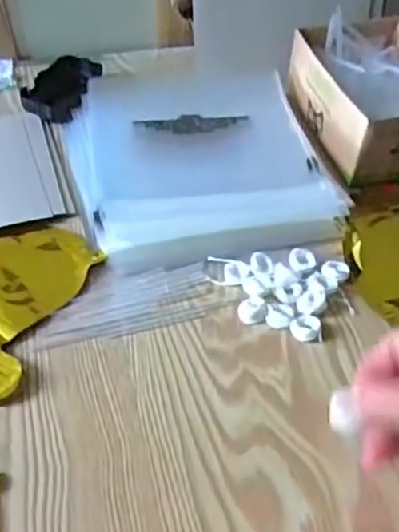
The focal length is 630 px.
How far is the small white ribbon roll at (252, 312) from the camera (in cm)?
48.1
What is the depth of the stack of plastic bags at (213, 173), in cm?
61.1
